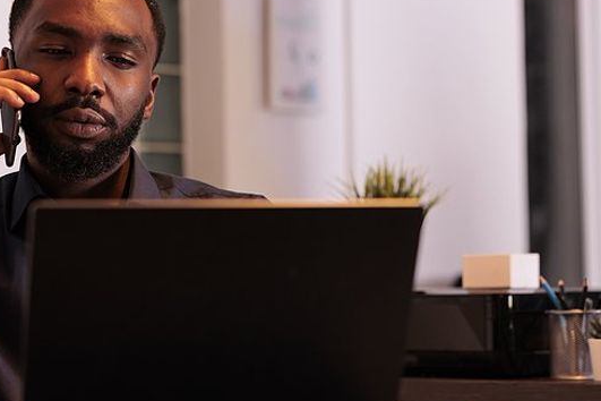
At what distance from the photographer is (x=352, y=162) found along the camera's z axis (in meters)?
4.72

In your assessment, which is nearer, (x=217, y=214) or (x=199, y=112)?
(x=217, y=214)

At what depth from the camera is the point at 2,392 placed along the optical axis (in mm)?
2153

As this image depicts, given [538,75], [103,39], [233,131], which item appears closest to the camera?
[103,39]

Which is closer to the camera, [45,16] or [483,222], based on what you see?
[45,16]

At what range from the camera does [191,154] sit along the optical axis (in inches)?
178

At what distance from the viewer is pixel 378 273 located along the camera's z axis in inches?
50.1

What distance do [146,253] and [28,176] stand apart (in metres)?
1.15

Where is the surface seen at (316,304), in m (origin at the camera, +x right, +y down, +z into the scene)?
(0.01, 0.08, 1.25)

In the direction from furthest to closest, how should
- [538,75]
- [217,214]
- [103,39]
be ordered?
[538,75], [103,39], [217,214]

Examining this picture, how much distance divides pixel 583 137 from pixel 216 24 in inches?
72.5

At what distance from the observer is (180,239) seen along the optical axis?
3.98ft

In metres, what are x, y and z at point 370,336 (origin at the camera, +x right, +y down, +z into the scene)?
(0.06, 0.11, 1.27)

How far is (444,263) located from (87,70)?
2.79m

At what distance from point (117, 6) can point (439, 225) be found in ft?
9.06

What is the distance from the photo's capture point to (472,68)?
16.9ft

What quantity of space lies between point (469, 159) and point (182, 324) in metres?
3.94

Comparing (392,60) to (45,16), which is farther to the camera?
(392,60)

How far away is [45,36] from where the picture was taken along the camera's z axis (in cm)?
233

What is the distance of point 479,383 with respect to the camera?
8.40 ft

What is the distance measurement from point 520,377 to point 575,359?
0.11 meters

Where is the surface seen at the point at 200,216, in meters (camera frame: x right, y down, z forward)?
(-0.07, 0.01, 1.21)

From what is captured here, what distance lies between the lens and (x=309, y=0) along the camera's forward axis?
4.63 metres
